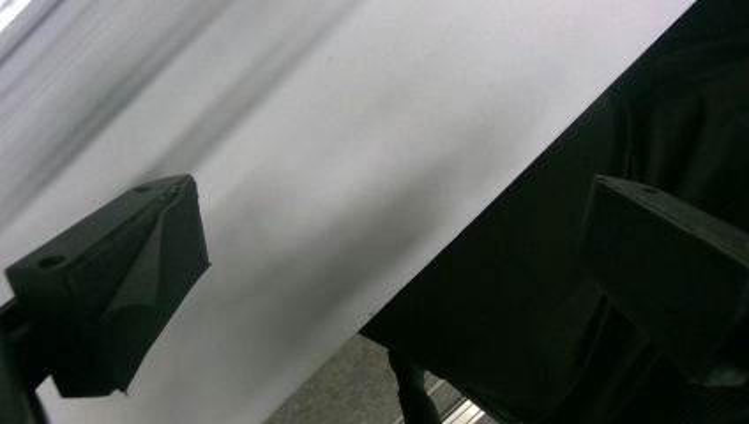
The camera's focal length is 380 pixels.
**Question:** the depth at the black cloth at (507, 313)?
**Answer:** 223 mm.

